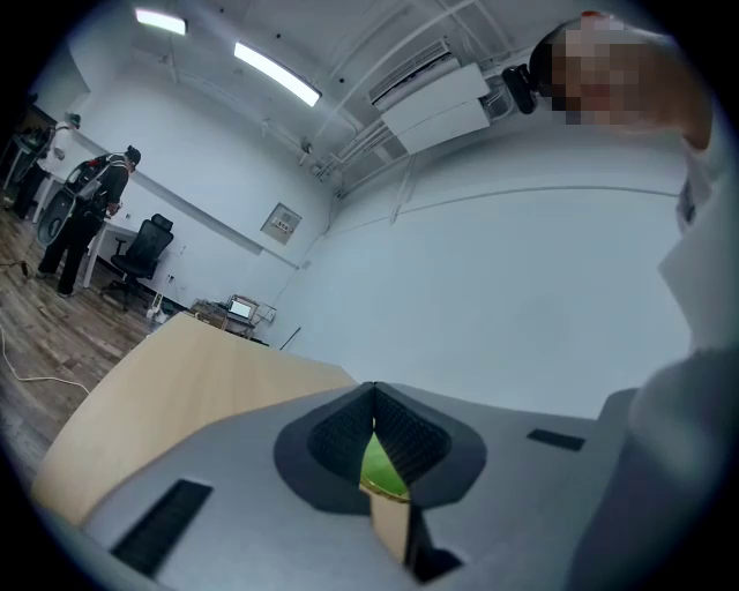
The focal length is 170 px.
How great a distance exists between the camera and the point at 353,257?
5.677 ft

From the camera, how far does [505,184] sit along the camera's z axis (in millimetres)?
830

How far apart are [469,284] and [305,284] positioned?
2.14 meters

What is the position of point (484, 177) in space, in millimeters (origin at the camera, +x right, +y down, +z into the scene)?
(862, -891, 1003)

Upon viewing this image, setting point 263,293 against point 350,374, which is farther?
point 263,293

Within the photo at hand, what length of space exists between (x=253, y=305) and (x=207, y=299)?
0.77m

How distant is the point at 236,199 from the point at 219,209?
0.28 metres

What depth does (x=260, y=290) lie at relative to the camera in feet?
8.15

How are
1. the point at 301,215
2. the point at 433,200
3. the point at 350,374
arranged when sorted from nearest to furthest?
the point at 350,374 → the point at 433,200 → the point at 301,215

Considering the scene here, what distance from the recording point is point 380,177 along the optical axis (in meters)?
2.20

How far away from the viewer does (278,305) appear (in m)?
2.69

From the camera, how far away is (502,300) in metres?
0.64

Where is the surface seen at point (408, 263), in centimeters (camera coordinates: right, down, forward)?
(26.9, -22.3, 114.7)

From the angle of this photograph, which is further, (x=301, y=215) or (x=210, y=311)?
(x=301, y=215)

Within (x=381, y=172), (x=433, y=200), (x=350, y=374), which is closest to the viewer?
(x=350, y=374)

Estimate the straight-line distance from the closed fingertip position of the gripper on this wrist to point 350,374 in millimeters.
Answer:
1063

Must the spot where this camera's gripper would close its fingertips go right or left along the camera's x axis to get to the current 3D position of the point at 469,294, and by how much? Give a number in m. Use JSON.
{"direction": "right", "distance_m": 0.472}

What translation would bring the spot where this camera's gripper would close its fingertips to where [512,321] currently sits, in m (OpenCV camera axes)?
(0.566, 0.045, 0.468)

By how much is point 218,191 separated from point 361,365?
9.843ft

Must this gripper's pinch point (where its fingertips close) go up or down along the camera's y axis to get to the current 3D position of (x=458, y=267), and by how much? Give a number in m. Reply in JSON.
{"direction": "up", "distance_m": 0.212}

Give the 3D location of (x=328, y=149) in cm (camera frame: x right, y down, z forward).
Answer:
(-60.9, -226.6, 217.2)

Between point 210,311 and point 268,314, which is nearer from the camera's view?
point 210,311

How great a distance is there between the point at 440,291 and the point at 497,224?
499 mm

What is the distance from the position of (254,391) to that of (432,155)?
2575 millimetres

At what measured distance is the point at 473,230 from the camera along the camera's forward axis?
0.88 m

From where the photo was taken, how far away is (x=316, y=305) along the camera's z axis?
1845 millimetres

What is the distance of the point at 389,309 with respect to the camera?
1085 mm
